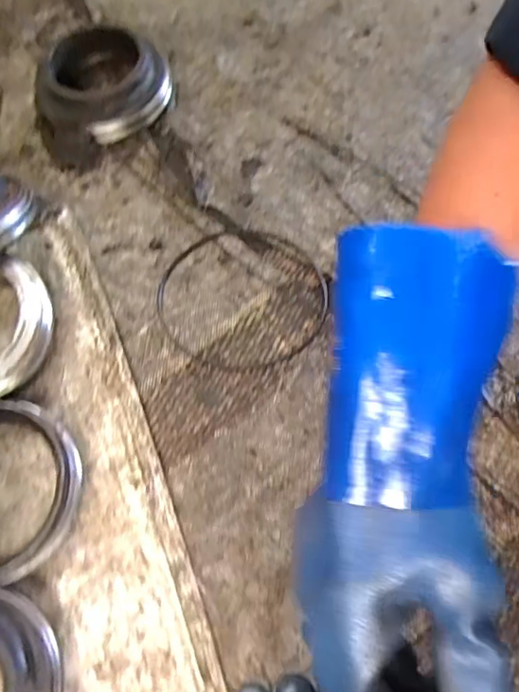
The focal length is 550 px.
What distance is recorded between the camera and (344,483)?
23.7 cm

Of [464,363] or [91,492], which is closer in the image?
[464,363]

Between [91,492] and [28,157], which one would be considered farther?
[28,157]

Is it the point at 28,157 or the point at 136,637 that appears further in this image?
the point at 28,157

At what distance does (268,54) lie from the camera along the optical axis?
0.70 metres

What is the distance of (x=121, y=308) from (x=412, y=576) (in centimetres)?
41.8

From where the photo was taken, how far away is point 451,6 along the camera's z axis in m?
0.70

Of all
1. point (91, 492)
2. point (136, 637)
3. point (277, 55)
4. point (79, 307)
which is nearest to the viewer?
point (136, 637)

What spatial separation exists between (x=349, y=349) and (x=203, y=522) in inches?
12.03

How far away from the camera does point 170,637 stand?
0.46 metres

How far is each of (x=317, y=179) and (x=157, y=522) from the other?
0.40 meters

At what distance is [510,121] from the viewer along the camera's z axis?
25.9 centimetres

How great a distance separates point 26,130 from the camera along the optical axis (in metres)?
0.68

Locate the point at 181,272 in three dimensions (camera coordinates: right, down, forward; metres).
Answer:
(-0.083, -0.078, 0.584)

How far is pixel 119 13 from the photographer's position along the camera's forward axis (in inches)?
30.28

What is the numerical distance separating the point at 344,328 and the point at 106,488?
13.57 inches

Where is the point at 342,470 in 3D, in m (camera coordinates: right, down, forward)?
(0.036, 0.054, 0.238)

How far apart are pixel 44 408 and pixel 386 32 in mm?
606

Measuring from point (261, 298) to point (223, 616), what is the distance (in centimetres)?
29.7

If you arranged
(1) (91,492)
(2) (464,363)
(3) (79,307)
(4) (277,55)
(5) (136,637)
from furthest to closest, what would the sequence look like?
1. (4) (277,55)
2. (3) (79,307)
3. (1) (91,492)
4. (5) (136,637)
5. (2) (464,363)

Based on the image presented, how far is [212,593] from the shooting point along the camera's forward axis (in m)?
0.47

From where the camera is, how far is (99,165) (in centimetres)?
63.7

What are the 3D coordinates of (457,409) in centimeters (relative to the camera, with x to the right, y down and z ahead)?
(9.0, 2.9, 25.1)
